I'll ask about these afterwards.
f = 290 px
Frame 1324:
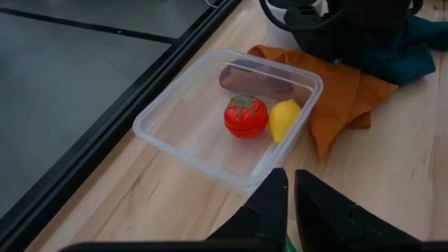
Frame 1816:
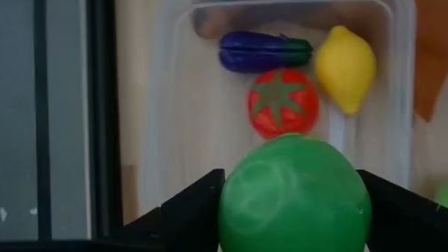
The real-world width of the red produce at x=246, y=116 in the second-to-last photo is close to 5 centimetres.
